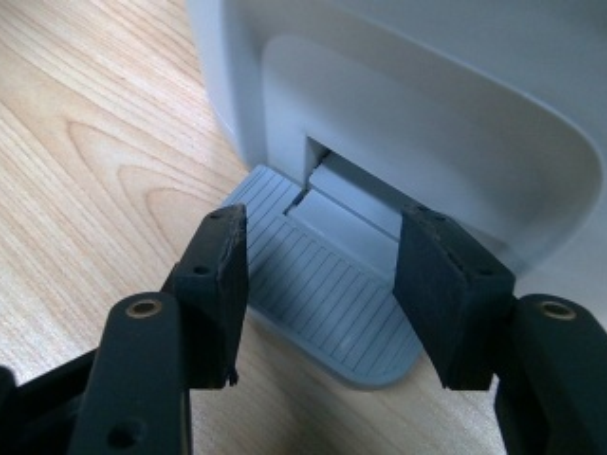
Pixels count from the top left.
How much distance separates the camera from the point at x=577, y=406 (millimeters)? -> 50 millimeters.
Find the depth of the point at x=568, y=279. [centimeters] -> 7.1 centimeters.
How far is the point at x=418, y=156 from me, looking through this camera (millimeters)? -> 75 millimeters.
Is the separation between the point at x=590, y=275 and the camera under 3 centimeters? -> Nope.
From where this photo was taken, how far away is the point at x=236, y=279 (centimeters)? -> 8.3 centimeters.
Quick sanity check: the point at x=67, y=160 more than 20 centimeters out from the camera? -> Nope.
